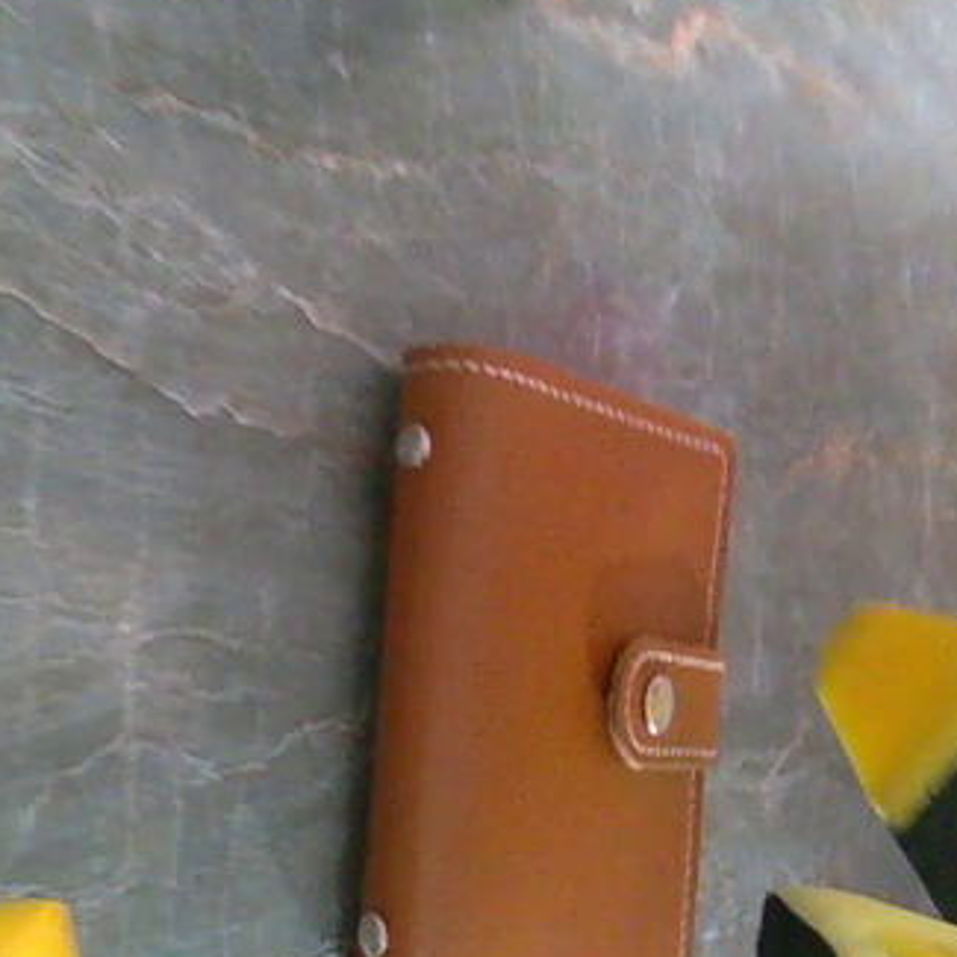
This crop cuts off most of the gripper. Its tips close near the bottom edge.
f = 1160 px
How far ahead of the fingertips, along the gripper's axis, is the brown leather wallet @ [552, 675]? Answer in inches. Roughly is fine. 3 inches.
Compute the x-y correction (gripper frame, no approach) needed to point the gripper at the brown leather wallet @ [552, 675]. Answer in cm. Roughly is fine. 2 centimeters right and 3 centimeters down.
